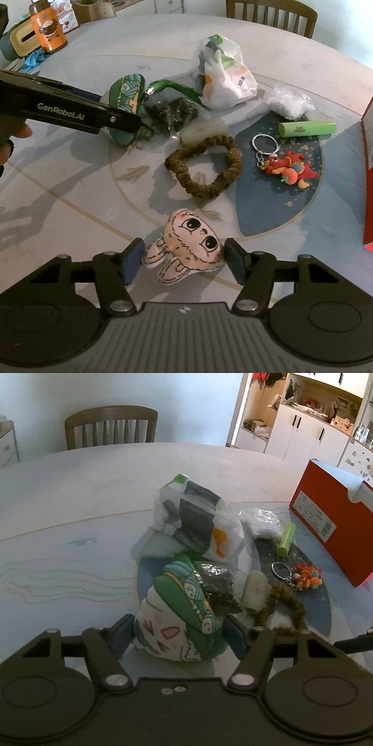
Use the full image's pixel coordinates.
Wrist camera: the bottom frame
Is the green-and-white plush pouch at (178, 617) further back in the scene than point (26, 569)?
No.

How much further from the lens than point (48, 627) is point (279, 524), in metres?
0.108

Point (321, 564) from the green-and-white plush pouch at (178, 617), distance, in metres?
0.237

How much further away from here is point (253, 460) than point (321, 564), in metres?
0.218

